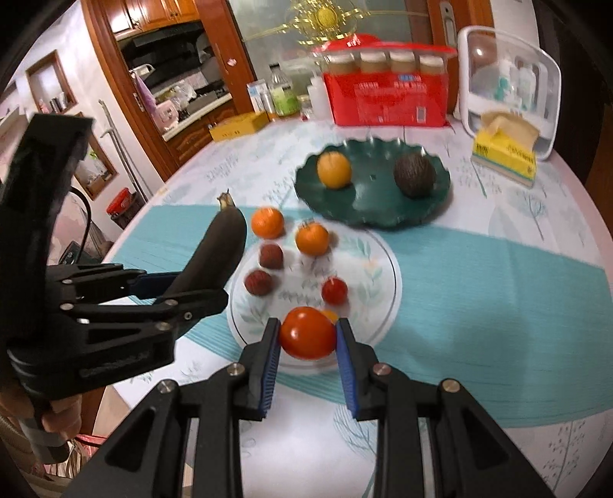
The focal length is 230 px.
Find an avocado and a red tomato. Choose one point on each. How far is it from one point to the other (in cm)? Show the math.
Avocado: pixel (415, 175), depth ≈ 25.9 cm
Red tomato: pixel (307, 332), depth ≈ 10.4 cm
Gap in the image plane ≈ 19.8 cm
Depth gap = 25.9 - 10.4 = 15.5 cm
Straight-line distance = √(gap in the image plane² + depth gap²) = √(19.8² + 15.5²) = 25.1 cm
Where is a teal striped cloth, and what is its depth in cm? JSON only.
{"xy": [498, 276], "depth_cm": 20.1}
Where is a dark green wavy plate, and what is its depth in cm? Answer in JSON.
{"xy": [376, 203], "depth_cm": 30.3}
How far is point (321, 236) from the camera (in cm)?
25.9
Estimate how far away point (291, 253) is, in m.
0.29
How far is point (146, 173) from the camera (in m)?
1.22
